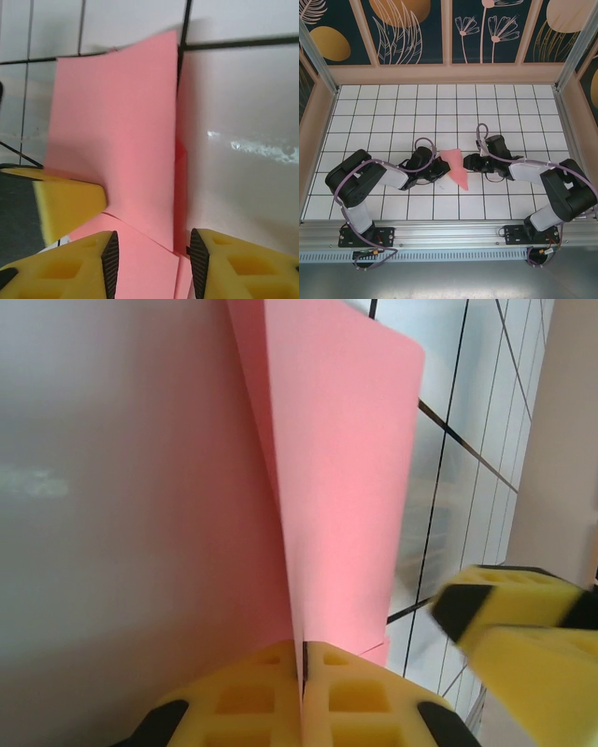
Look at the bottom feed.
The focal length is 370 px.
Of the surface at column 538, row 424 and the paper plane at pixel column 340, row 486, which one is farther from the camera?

The surface at column 538, row 424.

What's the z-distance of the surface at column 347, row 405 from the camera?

Approx. 112mm.

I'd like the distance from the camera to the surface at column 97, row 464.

Approx. 58mm.

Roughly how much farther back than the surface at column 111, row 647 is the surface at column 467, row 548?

Approx. 231mm.

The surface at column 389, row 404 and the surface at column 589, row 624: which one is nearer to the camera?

The surface at column 389, row 404.

